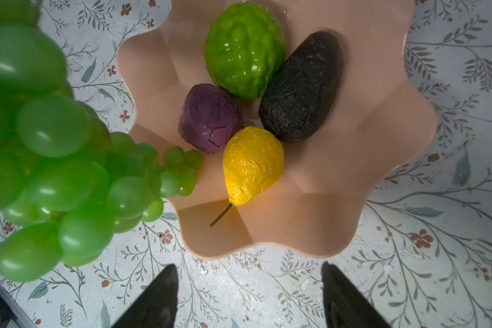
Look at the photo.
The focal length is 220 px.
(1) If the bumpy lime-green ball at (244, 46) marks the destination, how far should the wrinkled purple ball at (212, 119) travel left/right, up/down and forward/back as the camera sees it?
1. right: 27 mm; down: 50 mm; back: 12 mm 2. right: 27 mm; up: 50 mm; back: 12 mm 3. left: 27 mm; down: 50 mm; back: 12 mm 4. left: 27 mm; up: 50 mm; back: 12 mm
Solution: 2
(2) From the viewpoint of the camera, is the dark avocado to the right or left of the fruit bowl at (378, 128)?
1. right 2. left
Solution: 2
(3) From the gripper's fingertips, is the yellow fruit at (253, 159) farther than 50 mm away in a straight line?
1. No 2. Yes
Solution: 2
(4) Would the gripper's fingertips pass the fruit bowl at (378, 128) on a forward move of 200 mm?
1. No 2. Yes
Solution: 2
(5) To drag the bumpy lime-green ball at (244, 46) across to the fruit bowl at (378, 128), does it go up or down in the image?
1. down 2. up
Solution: 1
